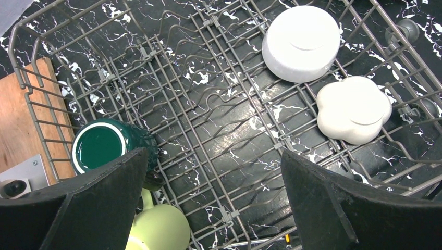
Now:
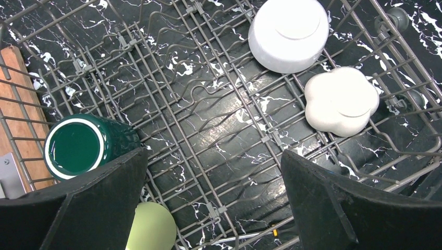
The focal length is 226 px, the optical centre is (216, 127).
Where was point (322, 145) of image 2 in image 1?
[334, 152]
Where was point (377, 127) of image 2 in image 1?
[390, 136]
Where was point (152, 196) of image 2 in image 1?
[168, 199]
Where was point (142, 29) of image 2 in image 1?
[161, 41]
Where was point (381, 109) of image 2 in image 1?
[395, 118]
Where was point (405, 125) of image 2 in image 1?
[420, 134]
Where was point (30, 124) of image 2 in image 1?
[59, 127]
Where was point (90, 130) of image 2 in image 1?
[113, 134]
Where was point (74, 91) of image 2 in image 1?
[97, 98]
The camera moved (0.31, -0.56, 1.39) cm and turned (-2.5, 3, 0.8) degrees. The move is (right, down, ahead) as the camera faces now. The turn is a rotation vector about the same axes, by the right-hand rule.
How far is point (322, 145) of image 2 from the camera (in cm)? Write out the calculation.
Same point in image 1: (334, 152)
Lens distortion: small
Without the rotation = (334, 152) rotated by (2.5, -3, -0.8) degrees = (319, 140)
Disparity in y = 140 - 145 = -5 px, too small to triangulate
Depth ≈ 32.1 cm
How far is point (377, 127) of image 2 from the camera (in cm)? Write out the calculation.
Same point in image 1: (390, 136)
Lens distortion: small
Without the rotation = (390, 136) rotated by (2.5, -3, -0.8) degrees = (372, 124)
Disparity in x = 372 - 377 = -5 px, too small to triangulate
Depth ≈ 31.6 cm
